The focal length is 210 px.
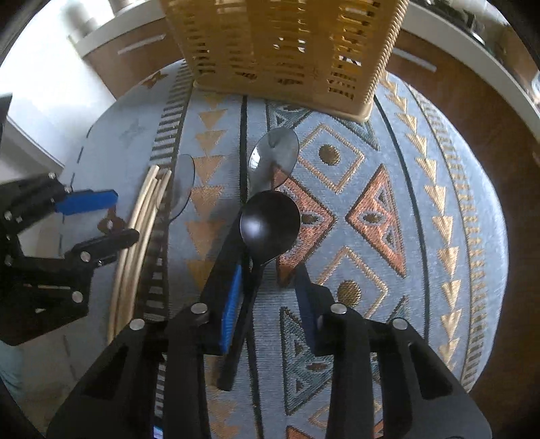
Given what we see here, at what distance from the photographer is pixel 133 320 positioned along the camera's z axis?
0.06 metres

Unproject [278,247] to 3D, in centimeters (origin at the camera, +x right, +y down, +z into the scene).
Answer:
(0.6, 1.6, 12.2)

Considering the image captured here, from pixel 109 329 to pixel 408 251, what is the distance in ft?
0.83

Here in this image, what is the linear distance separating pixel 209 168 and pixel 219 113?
2.36 inches

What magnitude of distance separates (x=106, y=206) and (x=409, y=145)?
10.97 inches

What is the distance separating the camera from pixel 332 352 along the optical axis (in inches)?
2.57

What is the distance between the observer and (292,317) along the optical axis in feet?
0.40

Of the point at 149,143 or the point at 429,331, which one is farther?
the point at 149,143

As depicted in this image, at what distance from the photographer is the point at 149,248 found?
5.57 inches

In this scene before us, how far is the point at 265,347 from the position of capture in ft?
0.39

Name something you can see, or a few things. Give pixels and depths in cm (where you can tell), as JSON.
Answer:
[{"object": "yellow slatted utensil basket", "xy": [286, 54], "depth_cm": 11.8}, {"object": "clear spoon", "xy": [182, 188]}, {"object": "black spoon", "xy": [270, 223], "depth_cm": 12.4}]

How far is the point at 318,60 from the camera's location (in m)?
0.12

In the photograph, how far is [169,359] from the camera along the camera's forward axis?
1.97 inches

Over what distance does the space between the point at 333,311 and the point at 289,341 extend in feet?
0.20

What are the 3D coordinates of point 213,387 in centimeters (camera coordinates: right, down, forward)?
(-4.0, 12.1, 11.0)

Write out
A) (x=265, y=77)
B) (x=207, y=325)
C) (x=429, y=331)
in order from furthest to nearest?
(x=265, y=77) → (x=429, y=331) → (x=207, y=325)

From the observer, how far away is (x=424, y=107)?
16.1 centimetres

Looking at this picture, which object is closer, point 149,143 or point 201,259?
point 201,259
